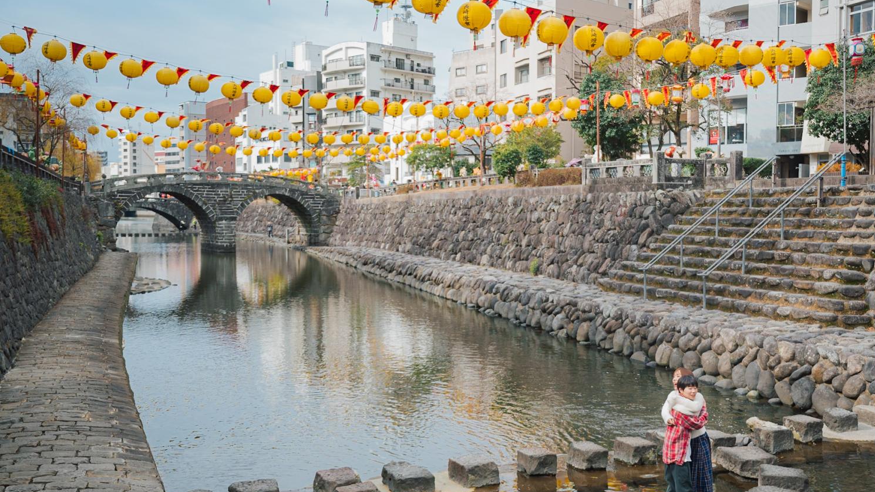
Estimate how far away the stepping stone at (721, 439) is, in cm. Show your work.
Edge pixels: (709, 438), (735, 438)
Actual span ≈ 32.4 cm
Apparent span = 735 - 709 = 26 px
Focal length ≈ 840 px
Distance = focal length * actual span / apparent span = 840 * 32.4 / 26 = 1046.8 cm
